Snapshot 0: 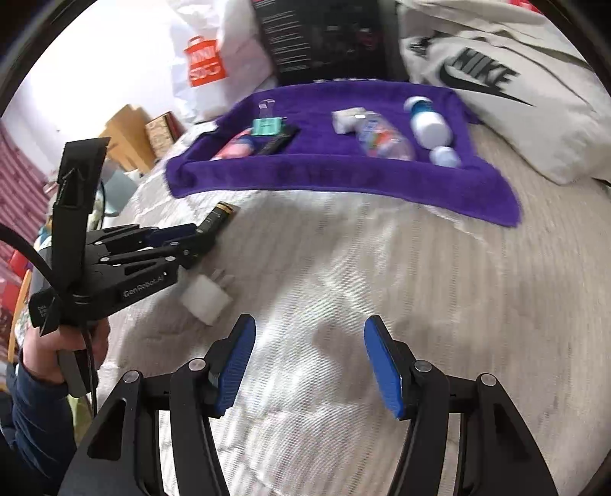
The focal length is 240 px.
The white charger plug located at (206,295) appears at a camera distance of 16.1 cm.
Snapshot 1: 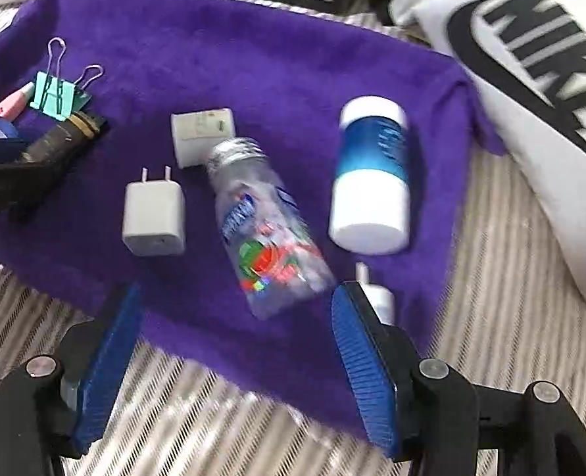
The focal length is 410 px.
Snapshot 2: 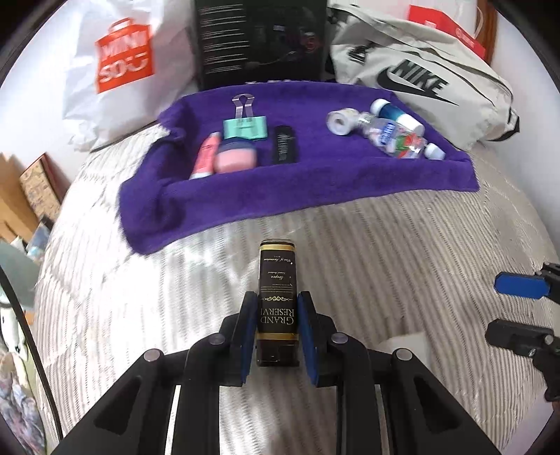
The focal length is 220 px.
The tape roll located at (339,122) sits 21.1 cm from the camera.
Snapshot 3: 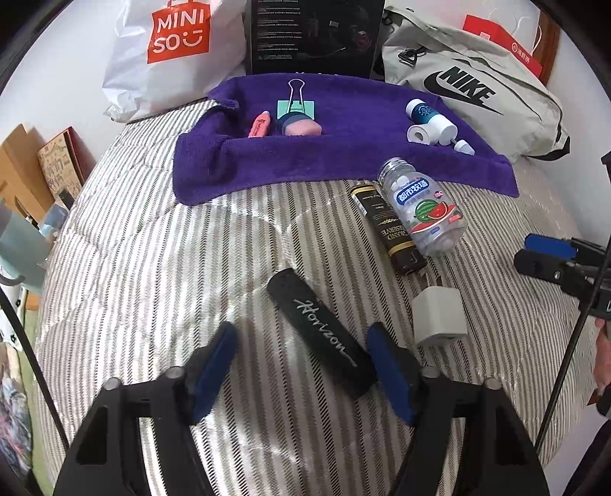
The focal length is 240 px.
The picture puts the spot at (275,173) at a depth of 17.4 cm.
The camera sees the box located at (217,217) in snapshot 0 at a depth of 21.9 cm.
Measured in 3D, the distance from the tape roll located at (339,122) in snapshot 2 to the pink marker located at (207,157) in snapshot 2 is 15.2 cm.
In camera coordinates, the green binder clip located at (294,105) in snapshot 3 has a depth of 21.8 cm.
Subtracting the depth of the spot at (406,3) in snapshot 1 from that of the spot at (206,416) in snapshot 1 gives -7.1 cm.
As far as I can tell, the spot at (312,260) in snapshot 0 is 18.2 cm from the camera.
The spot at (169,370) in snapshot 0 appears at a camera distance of 16.1 cm.
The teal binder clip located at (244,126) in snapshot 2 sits 20.3 cm from the camera.
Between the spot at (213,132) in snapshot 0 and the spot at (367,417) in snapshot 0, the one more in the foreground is the spot at (367,417) in snapshot 0.
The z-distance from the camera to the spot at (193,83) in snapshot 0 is 31.0 cm.
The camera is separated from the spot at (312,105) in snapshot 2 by 26.3 cm.
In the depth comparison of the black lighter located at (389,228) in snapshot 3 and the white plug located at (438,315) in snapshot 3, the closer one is the white plug.
